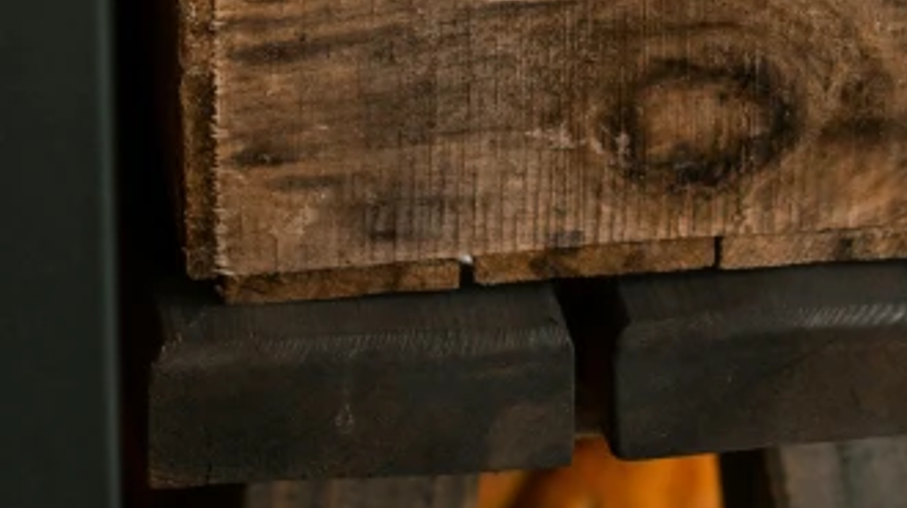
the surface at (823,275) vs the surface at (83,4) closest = surface at (83,4)
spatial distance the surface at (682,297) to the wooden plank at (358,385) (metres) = 0.11
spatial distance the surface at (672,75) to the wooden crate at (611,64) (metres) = 0.02
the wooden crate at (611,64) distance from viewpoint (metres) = 1.48
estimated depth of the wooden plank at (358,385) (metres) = 1.50
